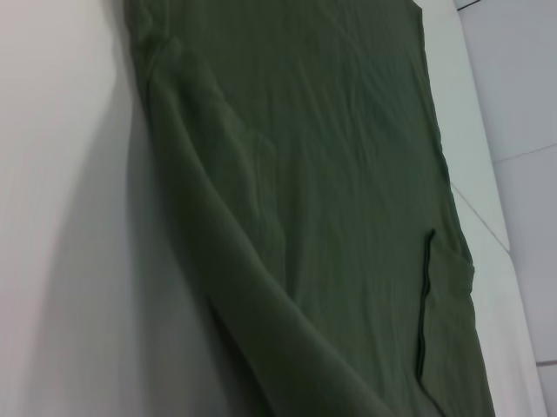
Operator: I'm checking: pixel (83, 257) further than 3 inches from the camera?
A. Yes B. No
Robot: A. Yes
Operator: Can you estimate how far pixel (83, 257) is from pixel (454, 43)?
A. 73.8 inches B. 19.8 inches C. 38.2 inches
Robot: C. 38.2 inches
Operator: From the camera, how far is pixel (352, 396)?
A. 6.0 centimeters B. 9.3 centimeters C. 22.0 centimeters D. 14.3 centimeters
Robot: C. 22.0 centimeters
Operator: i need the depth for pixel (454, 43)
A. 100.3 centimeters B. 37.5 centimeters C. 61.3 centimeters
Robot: A. 100.3 centimeters
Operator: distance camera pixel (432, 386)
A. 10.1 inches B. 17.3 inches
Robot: B. 17.3 inches
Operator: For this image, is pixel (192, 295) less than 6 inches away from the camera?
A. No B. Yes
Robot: A. No
